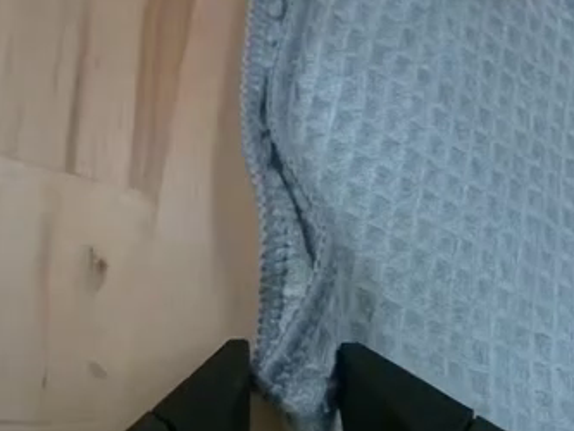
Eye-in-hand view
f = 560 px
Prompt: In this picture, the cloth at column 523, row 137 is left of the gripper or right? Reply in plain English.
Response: Relative to my fingers, the cloth at column 523, row 137 is on my right.

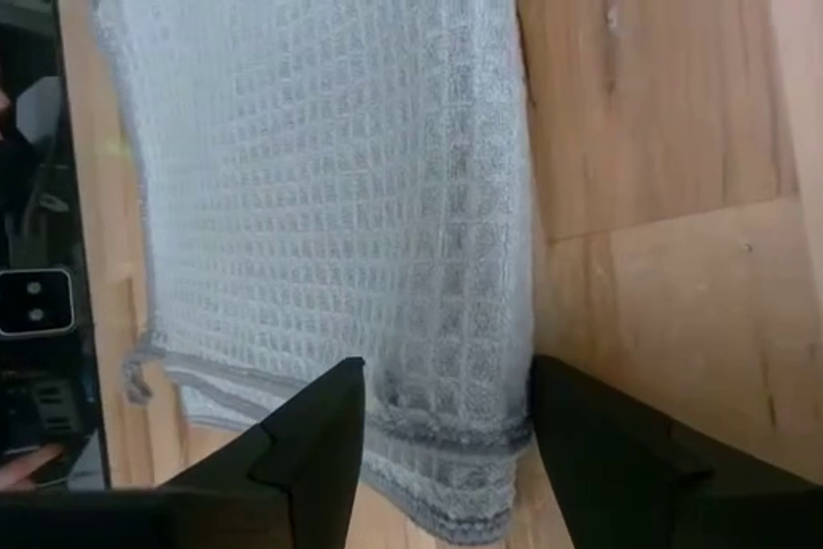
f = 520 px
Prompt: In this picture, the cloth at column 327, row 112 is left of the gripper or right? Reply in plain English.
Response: Relative to my fingers, the cloth at column 327, row 112 is on my left.

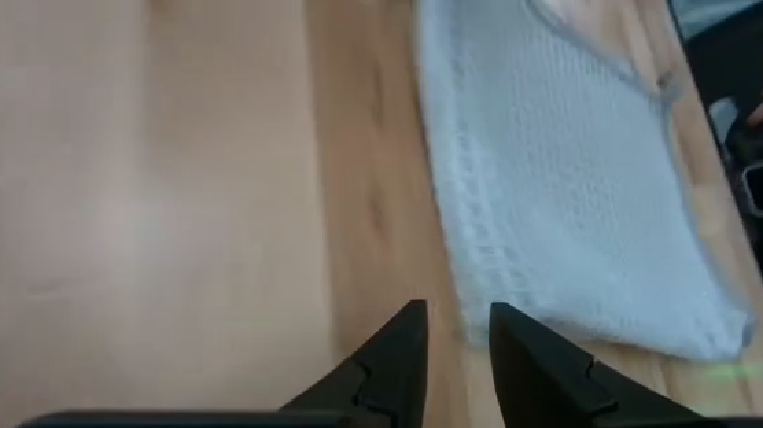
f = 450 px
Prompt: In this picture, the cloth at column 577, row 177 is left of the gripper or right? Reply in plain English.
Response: Relative to my fingers, the cloth at column 577, row 177 is on my right.

